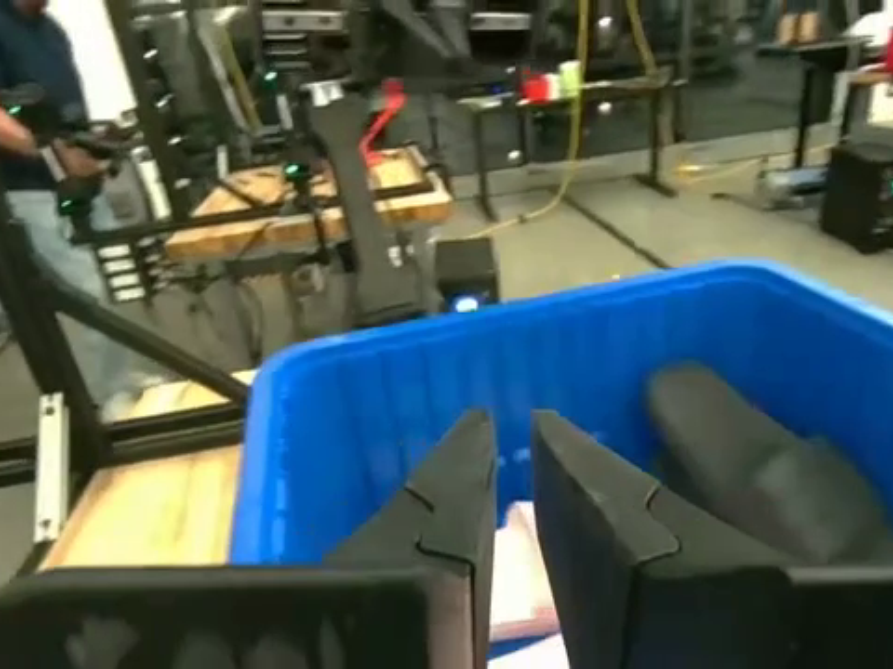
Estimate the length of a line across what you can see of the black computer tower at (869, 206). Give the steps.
Actual span: about 55.8 cm
Endpoints: (860, 252), (881, 145)
Span in pixels = sqrt((881 - 860)^2 + (252 - 145)^2) = 109 px
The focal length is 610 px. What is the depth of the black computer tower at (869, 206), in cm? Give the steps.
Distance from the camera = focal length * actual span / span in pixels = 610 * 55.8 / 109 = 312.3 cm
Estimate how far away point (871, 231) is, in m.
3.10
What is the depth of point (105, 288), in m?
1.80
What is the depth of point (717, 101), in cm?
538.3
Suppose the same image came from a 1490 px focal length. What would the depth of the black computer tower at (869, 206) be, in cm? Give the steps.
Distance from the camera = focal length * actual span / span in pixels = 1490 * 55.8 / 109 = 762.8 cm
